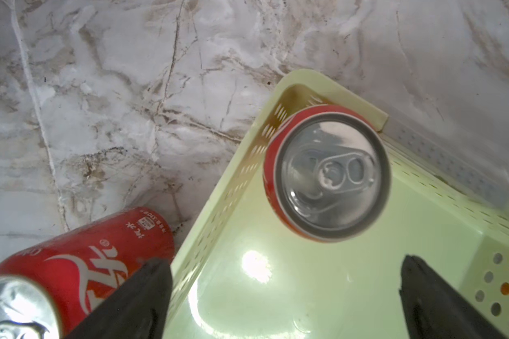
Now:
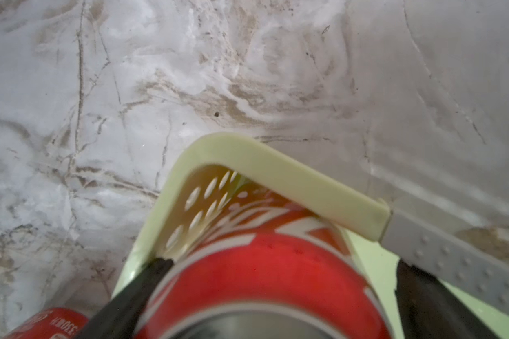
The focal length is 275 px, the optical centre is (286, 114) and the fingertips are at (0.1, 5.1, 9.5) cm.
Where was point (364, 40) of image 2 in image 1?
[371, 46]
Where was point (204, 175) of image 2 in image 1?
[287, 96]
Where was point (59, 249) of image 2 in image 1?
[141, 167]
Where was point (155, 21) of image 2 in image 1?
[233, 16]
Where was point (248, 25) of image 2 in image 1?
[296, 27]
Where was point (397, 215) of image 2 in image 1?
[390, 118]
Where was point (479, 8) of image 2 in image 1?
[444, 35]
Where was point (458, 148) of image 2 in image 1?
[426, 122]
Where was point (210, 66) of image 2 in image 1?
[267, 51]
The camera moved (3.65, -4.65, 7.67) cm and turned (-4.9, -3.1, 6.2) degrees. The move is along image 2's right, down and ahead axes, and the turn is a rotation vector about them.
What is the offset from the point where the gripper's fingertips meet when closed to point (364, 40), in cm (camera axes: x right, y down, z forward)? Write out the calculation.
In image 1: (371, 46)
Lens distortion: small
Corrected for the turn = (371, 46) rotated by (4.9, 3.1, -6.2) degrees = (381, 9)
Shift in y = 9 - 40 = -31 px
Pixels from centre = 9 - 114 = -105 px
Depth = (focal length * move down - pixels from centre * move ahead) / shift = (275 * (-4.65) - (-105) * 7.67) / (-31) = (-1278.75 - (-805.35)) / (-31) = -473.4 / (-31) = 15.3 cm
Right of the camera ≈ 4.3 cm
Down from the camera ≈ -3.8 cm
Offset = (right, down, depth) - fingertips = (4.3, -3.8, 15.3) - (0.1, 5.1, 9.5) = (4.2, -8.9, 5.8) cm
Would the fingertips close on that exact spot? no
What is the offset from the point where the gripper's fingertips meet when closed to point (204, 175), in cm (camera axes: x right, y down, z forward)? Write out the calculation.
In image 1: (287, 96)
Lens distortion: small
Corrected for the turn = (287, 96) rotated by (4.9, 3.1, -6.2) degrees = (299, 71)
Shift in y = 71 - 175 = -104 px
Pixels from centre = 71 - 114 = -43 px
Depth = (focal length * move down - pixels from centre * move ahead) / shift = (275 * (-4.65) - (-43) * 7.67) / (-104) = (-1278.75 - (-329.81)) / (-104) = -948.94 / (-104) = 9.1 cm
Right of the camera = (x - centre x) * depth / focal length = (204 - 286) * 9.1 / 275 = -2.7 cm
Down from the camera = (y - centre y) * depth / focal length = (175 - 114) * 9.1 / 275 = 2.0 cm
Offset = (right, down, depth) - fingertips = (-2.7, 2.0, 9.1) - (0.1, 5.1, 9.5) = (-2.8, -3.1, -0.4) cm
Would the fingertips close on that exact spot? no
